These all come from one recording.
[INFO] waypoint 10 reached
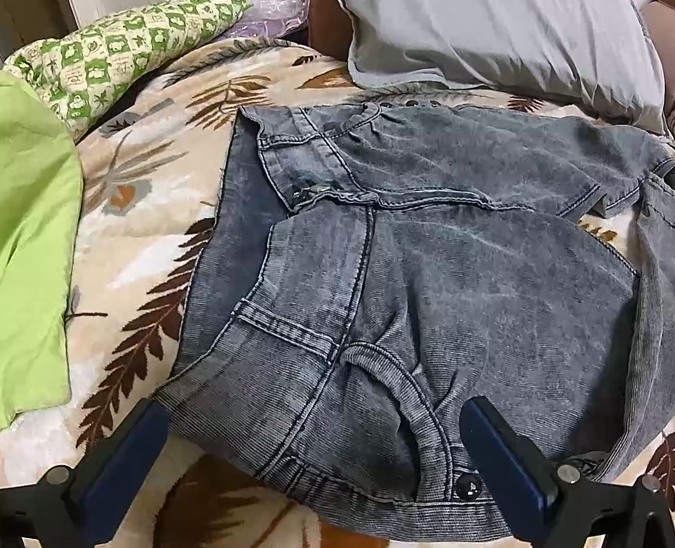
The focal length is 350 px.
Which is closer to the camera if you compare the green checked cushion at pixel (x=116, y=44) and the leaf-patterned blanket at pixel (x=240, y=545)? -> leaf-patterned blanket
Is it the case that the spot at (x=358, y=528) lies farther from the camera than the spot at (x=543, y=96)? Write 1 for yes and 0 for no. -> 0
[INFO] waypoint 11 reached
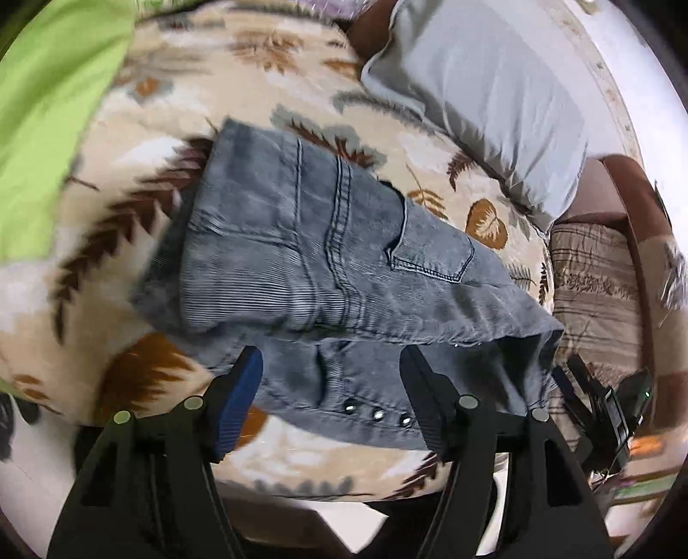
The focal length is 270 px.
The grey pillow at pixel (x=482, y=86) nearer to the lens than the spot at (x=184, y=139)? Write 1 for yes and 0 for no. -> 0
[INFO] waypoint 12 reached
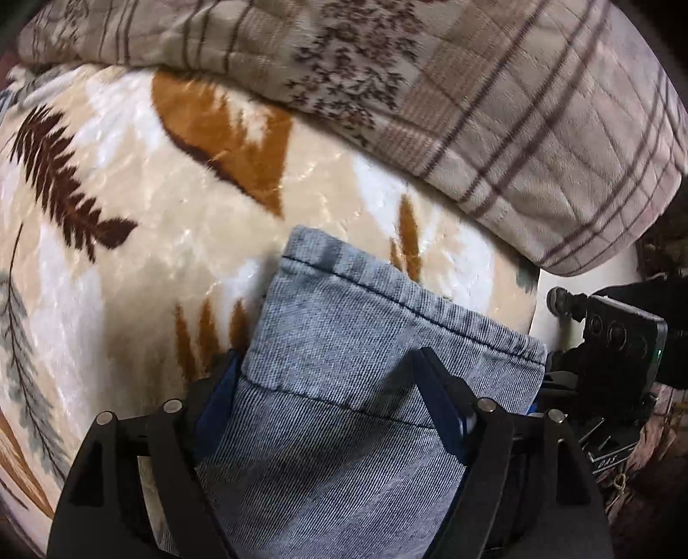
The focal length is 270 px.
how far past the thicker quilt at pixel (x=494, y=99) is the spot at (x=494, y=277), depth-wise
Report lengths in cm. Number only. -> 6.2
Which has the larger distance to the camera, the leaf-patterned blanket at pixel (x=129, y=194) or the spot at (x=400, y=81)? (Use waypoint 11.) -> spot at (x=400, y=81)
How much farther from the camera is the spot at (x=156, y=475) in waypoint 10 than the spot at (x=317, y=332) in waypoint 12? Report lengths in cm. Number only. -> 3.8
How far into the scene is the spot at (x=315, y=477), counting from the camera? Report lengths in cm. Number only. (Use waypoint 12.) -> 10.0
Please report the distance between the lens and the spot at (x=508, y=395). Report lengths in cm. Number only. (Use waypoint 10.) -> 16.2
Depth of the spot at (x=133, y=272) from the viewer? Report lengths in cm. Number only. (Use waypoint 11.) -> 16.1
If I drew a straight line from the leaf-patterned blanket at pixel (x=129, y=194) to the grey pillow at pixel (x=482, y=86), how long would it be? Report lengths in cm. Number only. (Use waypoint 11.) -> 56.2
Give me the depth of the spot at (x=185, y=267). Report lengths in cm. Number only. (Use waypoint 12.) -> 11.0
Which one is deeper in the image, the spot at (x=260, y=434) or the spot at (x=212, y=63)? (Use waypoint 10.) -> spot at (x=212, y=63)
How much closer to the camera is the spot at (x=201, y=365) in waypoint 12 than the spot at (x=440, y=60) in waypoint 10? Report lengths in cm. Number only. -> 28.3
